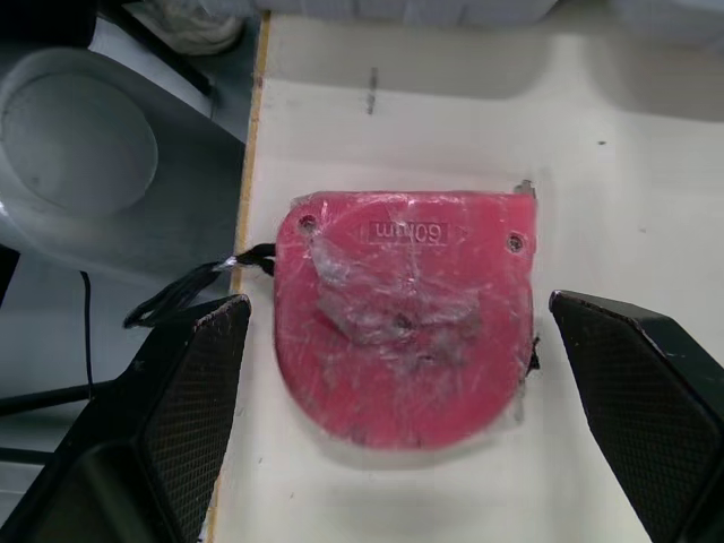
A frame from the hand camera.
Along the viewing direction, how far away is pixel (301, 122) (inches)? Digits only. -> 4.5
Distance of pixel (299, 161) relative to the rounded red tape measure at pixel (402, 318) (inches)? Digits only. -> 2.0
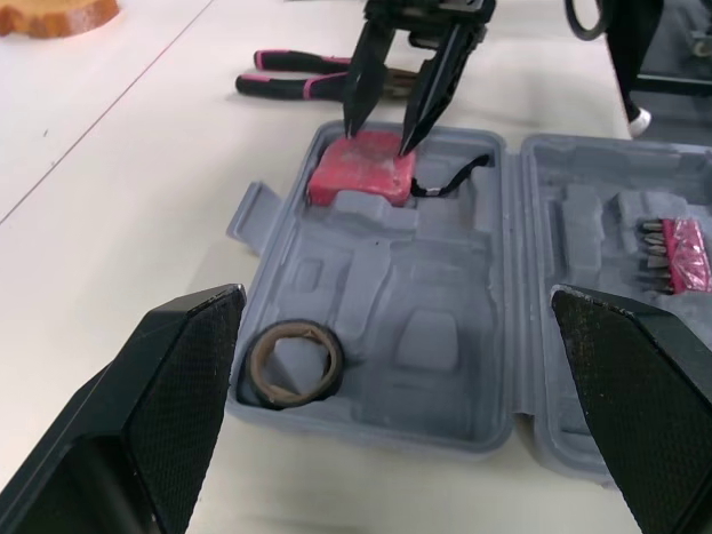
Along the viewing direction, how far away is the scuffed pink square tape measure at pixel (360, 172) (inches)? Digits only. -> 10.3
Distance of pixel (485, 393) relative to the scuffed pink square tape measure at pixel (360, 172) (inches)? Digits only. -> 5.5
